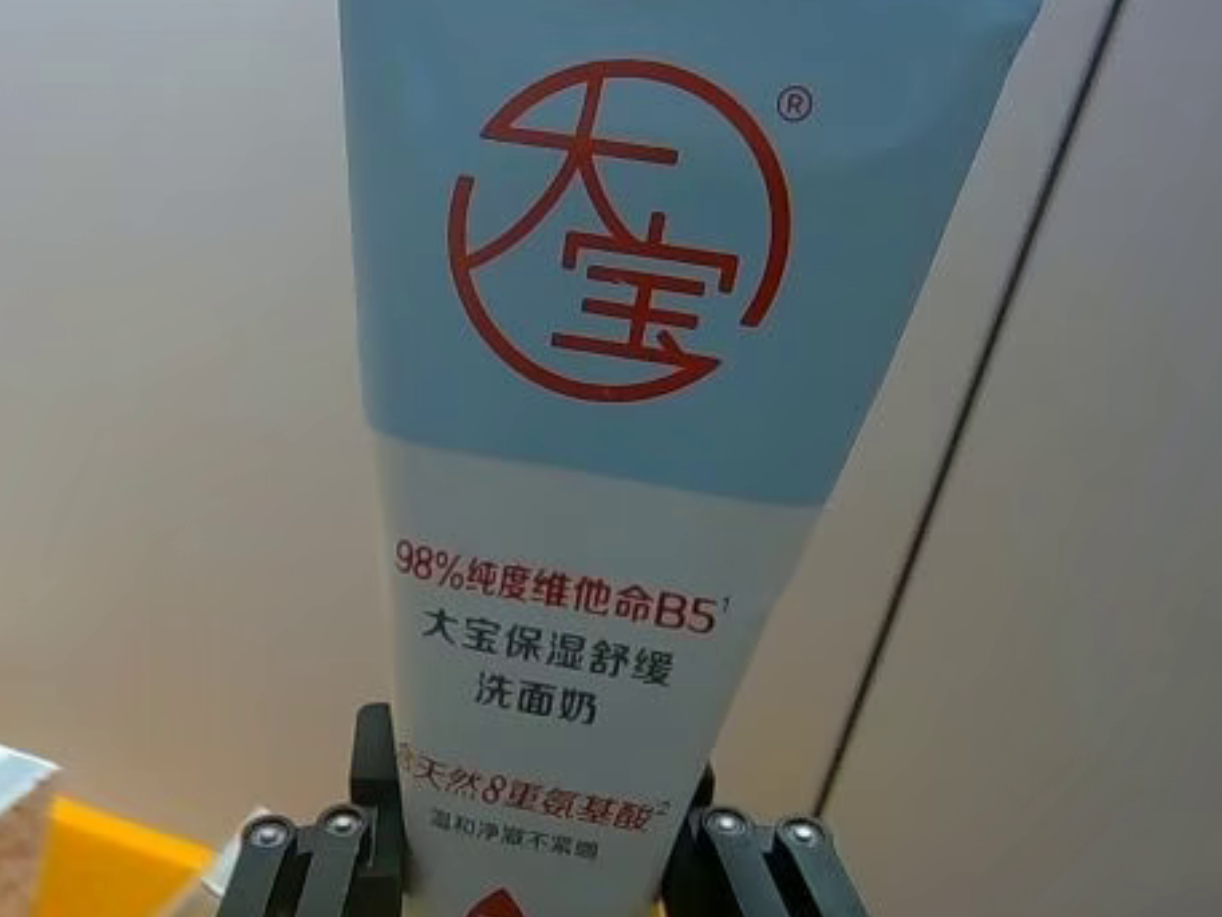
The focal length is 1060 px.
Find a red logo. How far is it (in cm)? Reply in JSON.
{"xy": [639, 347], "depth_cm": 10.2}
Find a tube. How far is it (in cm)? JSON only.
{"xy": [663, 130], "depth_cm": 9.1}
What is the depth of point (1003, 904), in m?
0.425
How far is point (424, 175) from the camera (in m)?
0.098
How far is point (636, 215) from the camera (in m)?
0.095
